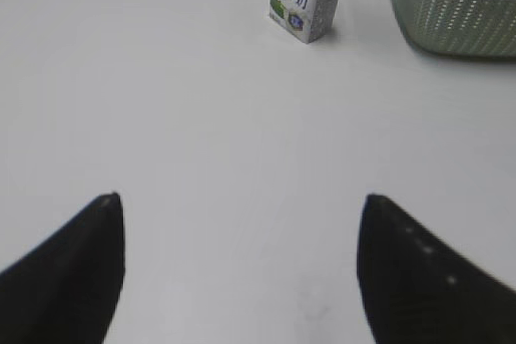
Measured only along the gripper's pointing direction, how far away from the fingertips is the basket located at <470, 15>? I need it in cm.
Still 36.4cm.
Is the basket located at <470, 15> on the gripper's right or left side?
Right, judging by the image.
